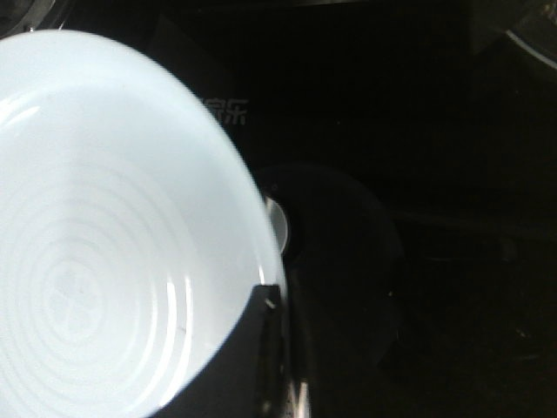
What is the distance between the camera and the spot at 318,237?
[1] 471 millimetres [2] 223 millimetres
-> 2
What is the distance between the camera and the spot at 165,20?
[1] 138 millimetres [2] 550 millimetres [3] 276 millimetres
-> 3
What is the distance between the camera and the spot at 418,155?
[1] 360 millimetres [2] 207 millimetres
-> 2
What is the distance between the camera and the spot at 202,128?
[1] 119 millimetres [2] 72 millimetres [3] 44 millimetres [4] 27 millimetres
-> 1
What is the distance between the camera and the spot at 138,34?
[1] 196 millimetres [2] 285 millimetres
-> 2
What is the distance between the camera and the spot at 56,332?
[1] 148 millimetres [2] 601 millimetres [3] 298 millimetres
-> 1
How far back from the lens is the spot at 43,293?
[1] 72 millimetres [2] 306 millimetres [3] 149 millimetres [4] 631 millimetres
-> 3
